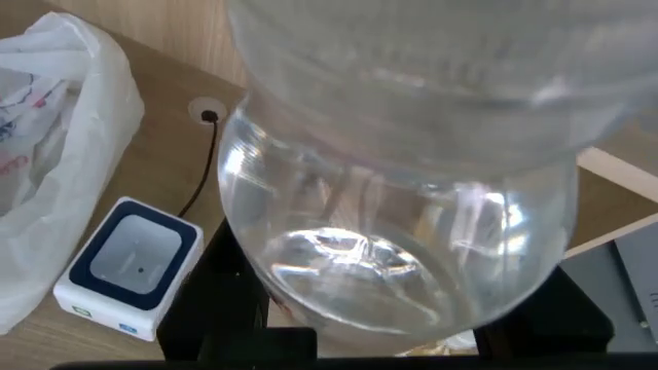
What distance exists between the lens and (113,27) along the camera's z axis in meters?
0.520

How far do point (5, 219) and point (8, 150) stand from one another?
0.148 m

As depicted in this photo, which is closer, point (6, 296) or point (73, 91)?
point (6, 296)

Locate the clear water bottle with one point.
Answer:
[400, 176]

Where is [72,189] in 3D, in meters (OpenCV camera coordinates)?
(-0.255, 0.006, 0.327)

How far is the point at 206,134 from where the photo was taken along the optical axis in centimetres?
51.4

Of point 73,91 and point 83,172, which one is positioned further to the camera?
point 73,91

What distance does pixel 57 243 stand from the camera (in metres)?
0.303

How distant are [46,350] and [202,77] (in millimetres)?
422

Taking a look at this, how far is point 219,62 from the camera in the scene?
0.532m

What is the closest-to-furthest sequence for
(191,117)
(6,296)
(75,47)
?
(6,296) → (75,47) → (191,117)

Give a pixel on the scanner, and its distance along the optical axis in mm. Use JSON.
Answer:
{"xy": [131, 264], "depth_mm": 328}

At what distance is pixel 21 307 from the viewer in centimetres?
29.0

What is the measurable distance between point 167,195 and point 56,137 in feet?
0.503

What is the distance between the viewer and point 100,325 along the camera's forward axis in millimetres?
342

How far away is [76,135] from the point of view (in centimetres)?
35.2

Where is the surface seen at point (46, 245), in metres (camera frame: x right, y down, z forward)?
(-0.256, 0.056, 0.298)

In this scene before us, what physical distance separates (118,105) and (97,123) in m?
0.048

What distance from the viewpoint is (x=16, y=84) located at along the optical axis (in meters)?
0.402

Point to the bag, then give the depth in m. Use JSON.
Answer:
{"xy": [51, 154], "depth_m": 0.404}
